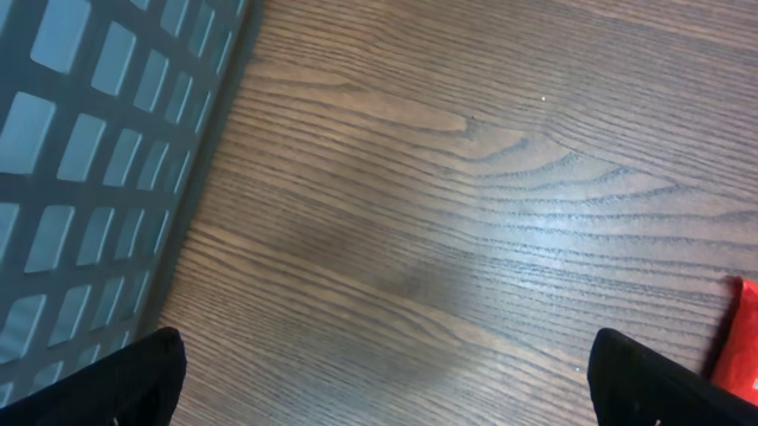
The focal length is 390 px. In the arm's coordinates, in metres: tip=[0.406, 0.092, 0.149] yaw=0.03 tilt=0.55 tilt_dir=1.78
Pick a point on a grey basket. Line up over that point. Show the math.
Grey basket: pixel (122, 69)
Spot straight below the gripper: (404, 285)
Gap right in the image ~ -0.103 m
Gap up in the image ~ 0.092 m
Image right, in the arm's axes = (cos(yaw), sin(yaw)) = (cos(0.03), sin(0.03)) = (1.000, 0.030)
Image up, in the arm's axes = (-sin(yaw), cos(yaw)) = (-0.030, 1.000)
Move = gap right * image right + gap up * image up = -0.103 * (1.000, 0.030) + 0.092 * (-0.030, 1.000) = (-0.106, 0.089) m
Goal = tip + move = (0.406, 0.092) + (-0.106, 0.089) = (0.300, 0.181) m
Distance to move = sqrt((-0.106)**2 + 0.089**2) = 0.138 m
Lined up to begin with (within 0.02 m)? 0.138 >= 0.02, so no
